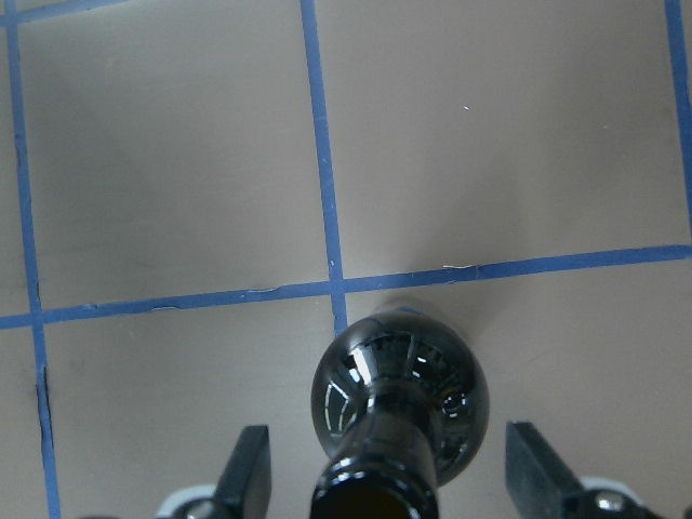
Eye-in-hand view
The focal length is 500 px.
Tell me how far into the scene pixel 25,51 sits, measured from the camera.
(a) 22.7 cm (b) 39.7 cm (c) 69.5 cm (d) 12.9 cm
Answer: (b) 39.7 cm
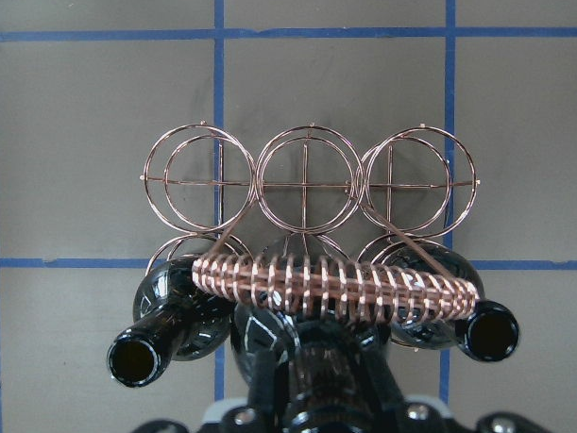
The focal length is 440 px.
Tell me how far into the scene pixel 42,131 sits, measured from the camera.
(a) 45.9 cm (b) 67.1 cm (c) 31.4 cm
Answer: (a) 45.9 cm
